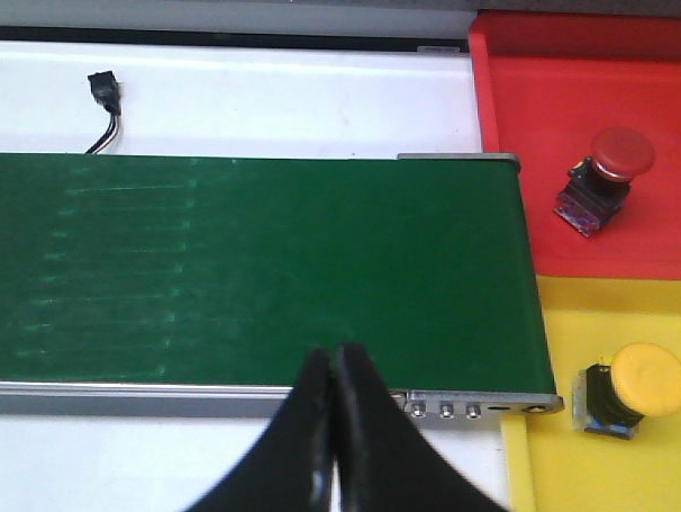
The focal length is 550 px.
[request] For the red tray at <515, 117> and the green belt at <246, 269>, whose distance to the camera is larger?
[reply] The red tray.
[request] Distance of point <206, 474> from the lens? Use centimeters.
[reply] About 33.2 cm.
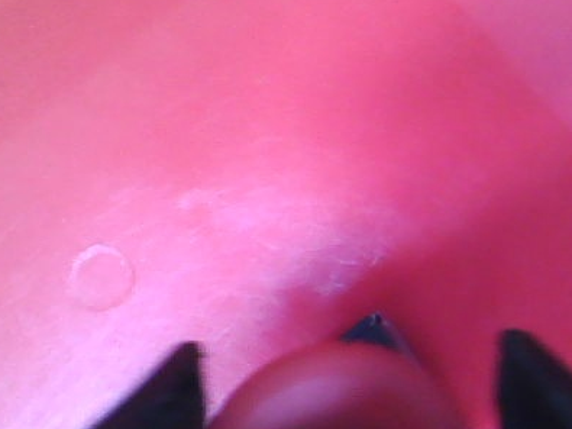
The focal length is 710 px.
[request] Distance of the red tray at <325, 84> from the lens? Use centimeters.
[reply] About 17.4 cm.
